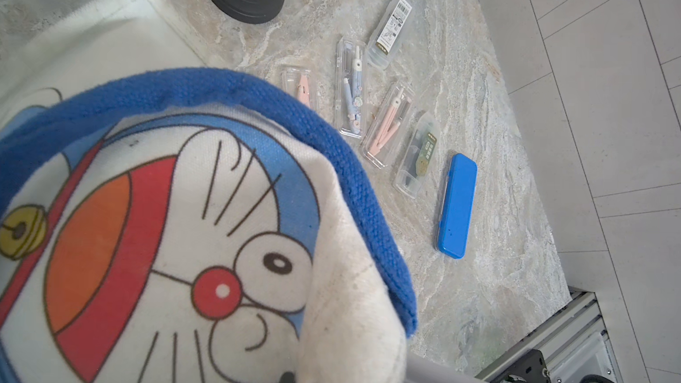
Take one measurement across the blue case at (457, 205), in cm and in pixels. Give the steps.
Actual size ≈ 15.5 cm
Edges: (449, 255), (466, 156)
Size in pixels = sqrt((466 - 449)^2 + (255 - 156)^2) = 100 px
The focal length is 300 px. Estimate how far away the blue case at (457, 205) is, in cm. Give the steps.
Distance from the camera = focal length * actual size / size in pixels = 300 * 15.5 / 100 = 46.5 cm
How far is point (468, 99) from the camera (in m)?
0.525
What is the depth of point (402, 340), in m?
0.089
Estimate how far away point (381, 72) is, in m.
0.455
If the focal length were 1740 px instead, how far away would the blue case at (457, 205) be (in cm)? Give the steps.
Distance from the camera = focal length * actual size / size in pixels = 1740 * 15.5 / 100 = 269.7 cm
